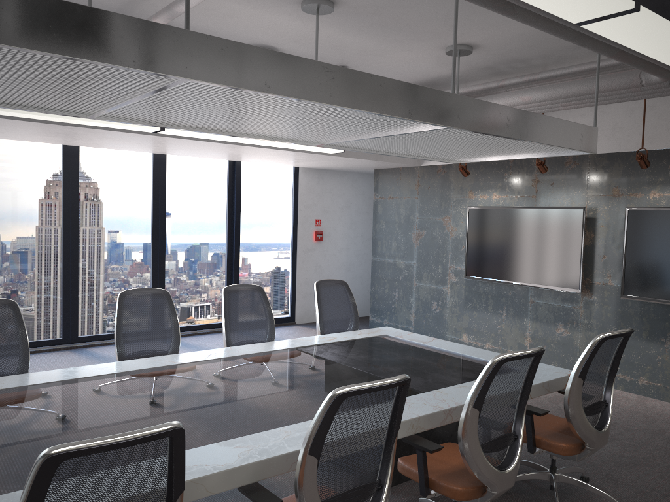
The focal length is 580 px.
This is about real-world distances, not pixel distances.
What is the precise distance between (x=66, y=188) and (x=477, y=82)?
16.9 feet

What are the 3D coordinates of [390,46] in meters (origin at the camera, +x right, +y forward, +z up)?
(0.51, 5.34, 1.89)

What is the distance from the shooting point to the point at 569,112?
661 centimetres

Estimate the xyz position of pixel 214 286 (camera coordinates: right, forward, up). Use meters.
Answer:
(-1.79, 8.63, -0.53)

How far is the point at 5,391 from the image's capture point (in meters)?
3.19

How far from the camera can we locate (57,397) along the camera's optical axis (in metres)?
3.12

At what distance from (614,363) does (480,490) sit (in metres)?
1.30

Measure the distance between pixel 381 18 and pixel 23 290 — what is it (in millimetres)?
5335

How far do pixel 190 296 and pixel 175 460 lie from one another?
22.5ft

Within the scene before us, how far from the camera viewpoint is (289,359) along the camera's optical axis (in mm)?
4084

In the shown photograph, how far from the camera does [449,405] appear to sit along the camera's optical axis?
3162 millimetres

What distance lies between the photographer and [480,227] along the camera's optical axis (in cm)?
744

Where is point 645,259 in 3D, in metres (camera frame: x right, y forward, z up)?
(3.14, 5.86, -0.09)

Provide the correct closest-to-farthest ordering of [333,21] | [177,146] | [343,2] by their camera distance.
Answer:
[343,2] → [333,21] → [177,146]

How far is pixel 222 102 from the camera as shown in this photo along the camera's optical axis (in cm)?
291

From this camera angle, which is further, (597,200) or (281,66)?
(597,200)

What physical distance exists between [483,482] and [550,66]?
455 centimetres

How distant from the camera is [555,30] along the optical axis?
3.15 metres

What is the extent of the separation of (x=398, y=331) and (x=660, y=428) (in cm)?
242

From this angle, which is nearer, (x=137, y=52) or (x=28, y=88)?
(x=137, y=52)

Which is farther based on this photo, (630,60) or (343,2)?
(343,2)

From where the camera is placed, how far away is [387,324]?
354 inches

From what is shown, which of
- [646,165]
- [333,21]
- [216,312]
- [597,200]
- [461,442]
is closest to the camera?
[461,442]
